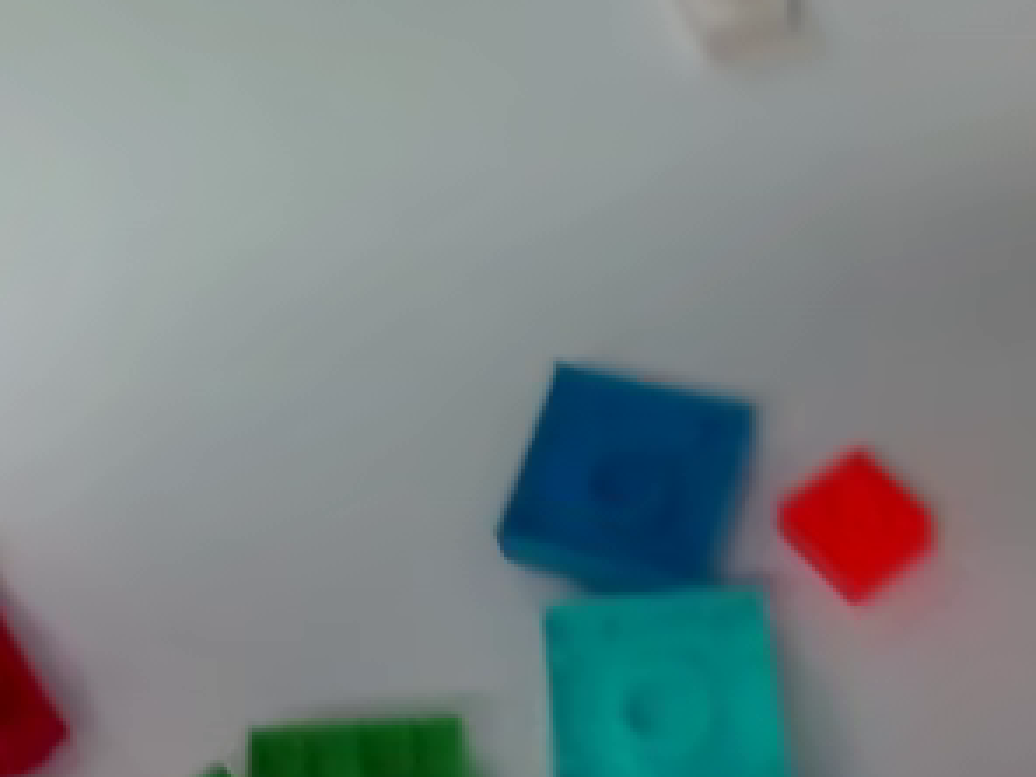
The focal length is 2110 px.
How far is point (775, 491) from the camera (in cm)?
32.5
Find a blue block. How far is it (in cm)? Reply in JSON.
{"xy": [635, 467], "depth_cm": 32.4}
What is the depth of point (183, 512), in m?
0.350
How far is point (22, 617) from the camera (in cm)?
34.6
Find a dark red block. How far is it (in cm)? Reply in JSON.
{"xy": [5, 726], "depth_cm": 32.7}
